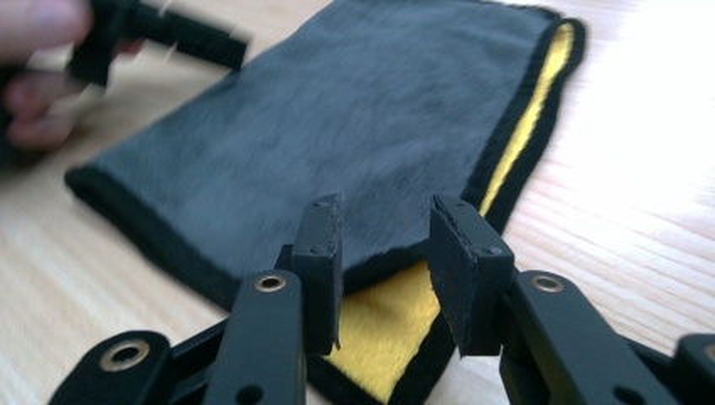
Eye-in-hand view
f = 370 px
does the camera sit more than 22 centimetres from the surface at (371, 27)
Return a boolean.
true

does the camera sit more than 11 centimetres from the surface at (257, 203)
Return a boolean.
true

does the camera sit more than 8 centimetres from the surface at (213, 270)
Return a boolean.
true

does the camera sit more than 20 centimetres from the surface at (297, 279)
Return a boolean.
false

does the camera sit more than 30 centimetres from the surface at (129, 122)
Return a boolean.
false

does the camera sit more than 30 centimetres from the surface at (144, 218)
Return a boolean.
false

